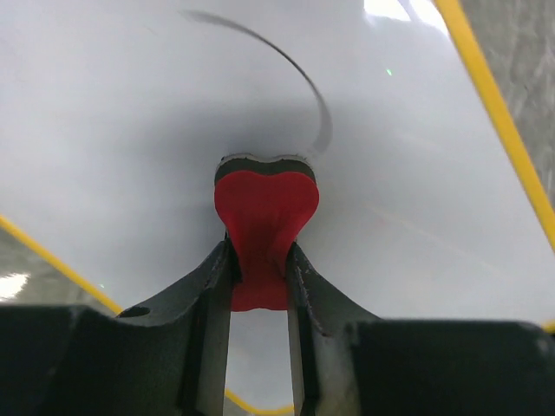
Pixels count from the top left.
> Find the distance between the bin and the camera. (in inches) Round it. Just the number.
can't see any bin
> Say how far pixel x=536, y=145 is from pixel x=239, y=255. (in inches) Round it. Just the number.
19
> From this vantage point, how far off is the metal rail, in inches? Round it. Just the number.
not in frame
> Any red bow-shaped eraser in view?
yes
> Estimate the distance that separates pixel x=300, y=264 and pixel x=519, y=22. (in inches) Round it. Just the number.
17
